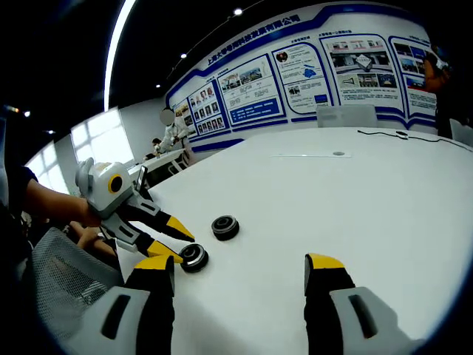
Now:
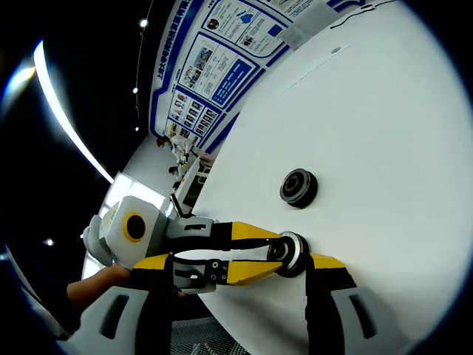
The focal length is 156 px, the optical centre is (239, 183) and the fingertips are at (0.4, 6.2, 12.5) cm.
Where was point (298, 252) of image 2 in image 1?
[197, 259]
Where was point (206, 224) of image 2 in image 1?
[155, 209]
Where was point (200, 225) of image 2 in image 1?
[151, 207]
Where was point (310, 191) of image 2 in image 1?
[229, 233]
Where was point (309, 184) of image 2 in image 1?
[231, 229]
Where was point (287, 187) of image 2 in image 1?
[219, 222]
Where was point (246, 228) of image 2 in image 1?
[177, 223]
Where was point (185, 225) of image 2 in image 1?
[141, 202]
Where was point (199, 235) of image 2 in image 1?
[148, 212]
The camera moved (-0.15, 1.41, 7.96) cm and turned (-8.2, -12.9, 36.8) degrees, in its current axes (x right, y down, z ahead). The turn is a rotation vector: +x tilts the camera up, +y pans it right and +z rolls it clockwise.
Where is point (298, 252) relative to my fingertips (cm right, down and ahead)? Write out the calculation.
Same point in image 1: (197, 259)
Lens distortion: too large to triangulate
Estimated depth: about 11.5 cm
Right of the camera: about 4.9 cm
Down from the camera: about 5.9 cm
From the fingertips = (right, down, depth) - fingertips = (4.9, 5.9, 11.5) - (0.4, 6.2, 12.5) = (4.5, -0.3, -1.0) cm
Between the fingers? maybe
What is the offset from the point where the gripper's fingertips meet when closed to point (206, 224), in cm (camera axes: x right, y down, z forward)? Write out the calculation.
Same point in image 1: (155, 209)
Lens distortion: too large to triangulate
Estimated depth: about 15.7 cm
Right of the camera: about -3.4 cm
Down from the camera: about 4.3 cm
From the fingertips = (right, down, depth) - fingertips = (-3.4, 4.3, 15.7) - (0.4, 6.2, 12.5) = (-3.8, -1.9, 3.2) cm
Between the fingers? no
